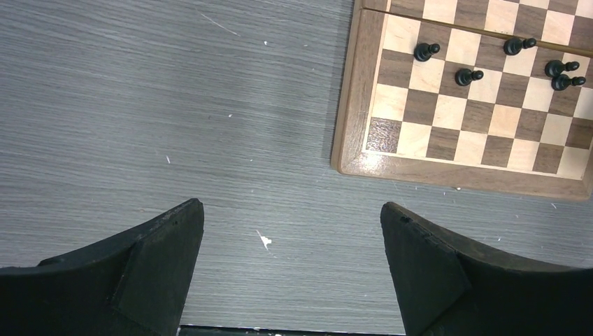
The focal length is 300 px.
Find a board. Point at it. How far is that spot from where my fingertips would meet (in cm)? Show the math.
Where the fingertips would meet: at (291, 206), depth ≈ 14.9 cm
Board: at (495, 134), depth ≈ 29.4 cm
Forward = object depth - fingertip depth = 29.4 - 14.9 = 14.5 cm
Right of the fingertips ≈ 19.8 cm
Down from the fingertips ≈ -5.2 cm
Distance = √(forward² + right² + down²) = √(14.5² + 19.8² + (-5.2)²) = 25.1 cm
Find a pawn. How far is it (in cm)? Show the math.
Pixel: (425, 50)
Opposite edges: (414, 52), (438, 52)
Size in pixels = 438 - 414 = 24 px
Actual size ≈ 2.1 cm
Depth = focal length · actual size / size in pixels = 300 · 2.1 / 24 = 26.2 cm
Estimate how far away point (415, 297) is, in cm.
10.7
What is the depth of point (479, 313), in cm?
7.0
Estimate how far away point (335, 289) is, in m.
0.33
